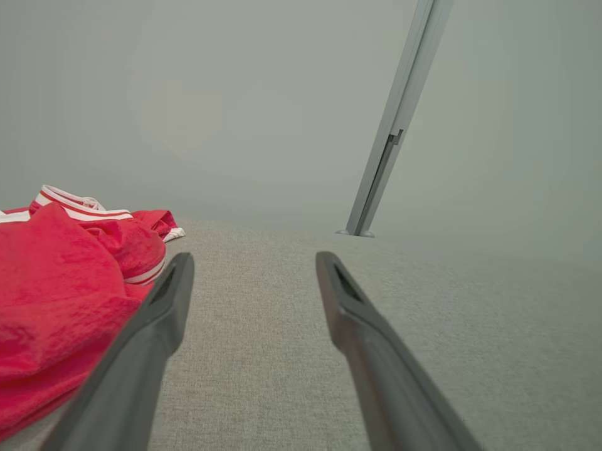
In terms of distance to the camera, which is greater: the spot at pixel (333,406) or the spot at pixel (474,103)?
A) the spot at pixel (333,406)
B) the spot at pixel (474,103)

B) the spot at pixel (474,103)

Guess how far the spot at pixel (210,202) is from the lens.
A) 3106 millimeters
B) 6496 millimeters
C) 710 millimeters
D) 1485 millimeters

C) 710 millimeters

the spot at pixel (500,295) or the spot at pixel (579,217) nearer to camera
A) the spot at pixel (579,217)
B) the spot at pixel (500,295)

B) the spot at pixel (500,295)

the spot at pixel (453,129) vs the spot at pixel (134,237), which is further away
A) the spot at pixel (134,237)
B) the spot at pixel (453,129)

B) the spot at pixel (453,129)

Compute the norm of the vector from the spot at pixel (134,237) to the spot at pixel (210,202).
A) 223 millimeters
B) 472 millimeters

B) 472 millimeters

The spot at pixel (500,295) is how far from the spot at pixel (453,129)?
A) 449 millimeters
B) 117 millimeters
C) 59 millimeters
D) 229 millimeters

A) 449 millimeters

